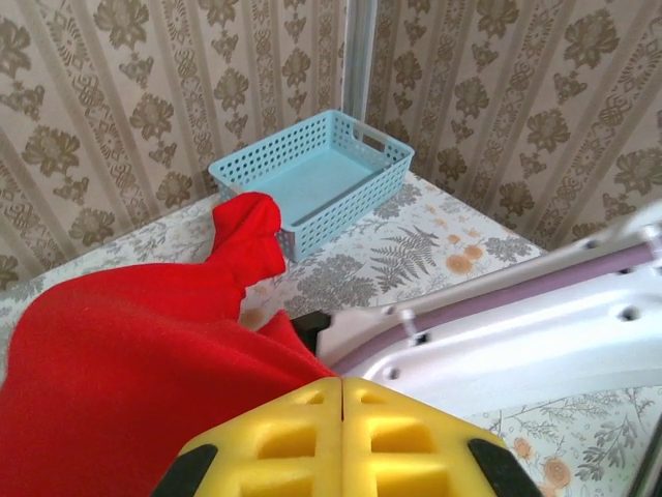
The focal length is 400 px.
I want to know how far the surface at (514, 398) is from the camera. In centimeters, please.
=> about 18.1 centimeters
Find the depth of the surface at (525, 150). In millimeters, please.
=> about 664 millimeters
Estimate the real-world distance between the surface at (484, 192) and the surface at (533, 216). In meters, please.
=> about 0.099 meters
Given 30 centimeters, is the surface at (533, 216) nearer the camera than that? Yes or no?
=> no
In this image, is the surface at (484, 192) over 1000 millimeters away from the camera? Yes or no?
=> no
